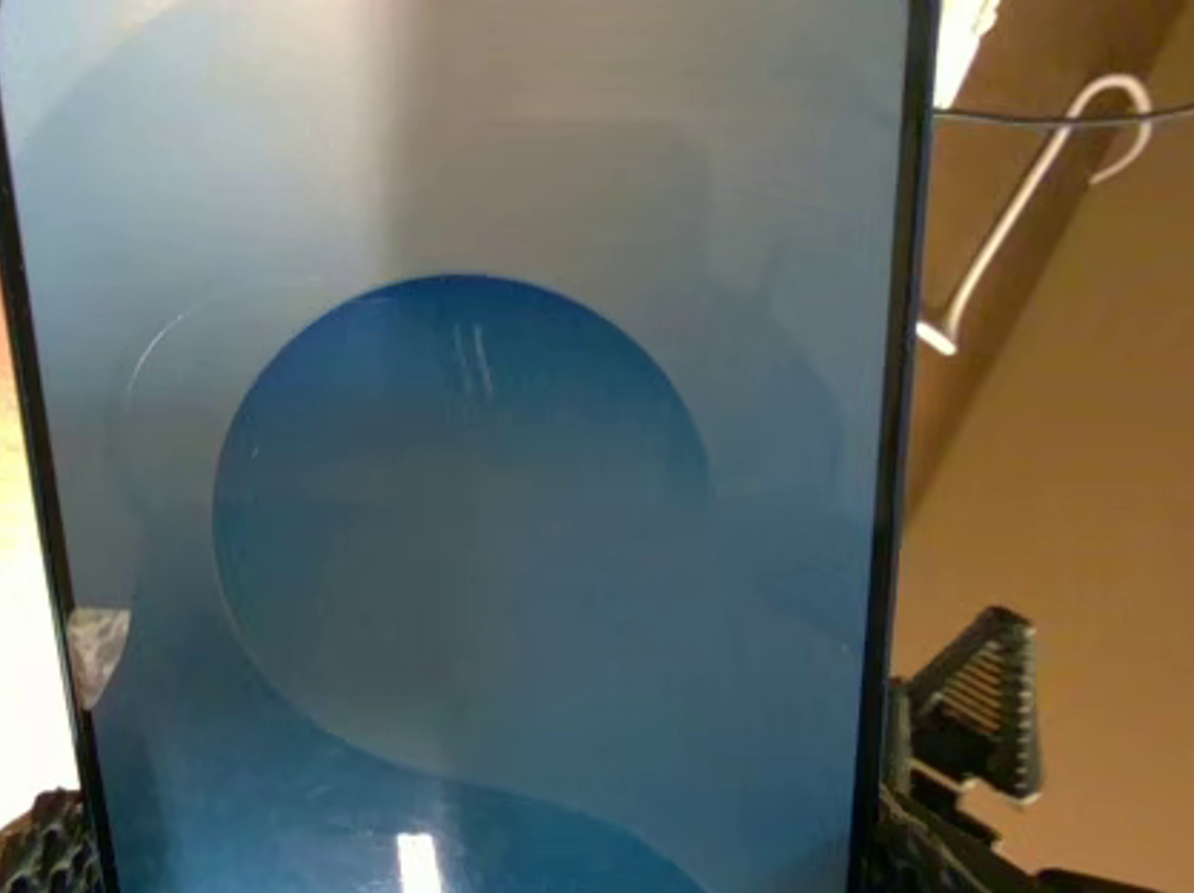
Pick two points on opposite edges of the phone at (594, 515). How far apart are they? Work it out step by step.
Real span: about 7.6 cm
Opposite edges: (41, 515), (894, 515)
Apparent span = 894 - 41 = 853 px
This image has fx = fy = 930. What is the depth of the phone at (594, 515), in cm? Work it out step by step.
Distance = focal length * real span / apparent span = 930 * 7.6 / 853 = 8.3 cm
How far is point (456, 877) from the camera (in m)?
0.091
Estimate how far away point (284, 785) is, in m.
0.089
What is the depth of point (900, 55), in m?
0.073
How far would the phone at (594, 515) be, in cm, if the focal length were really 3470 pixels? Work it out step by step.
Distance = focal length * real span / apparent span = 3470 * 7.6 / 853 = 30.9 cm
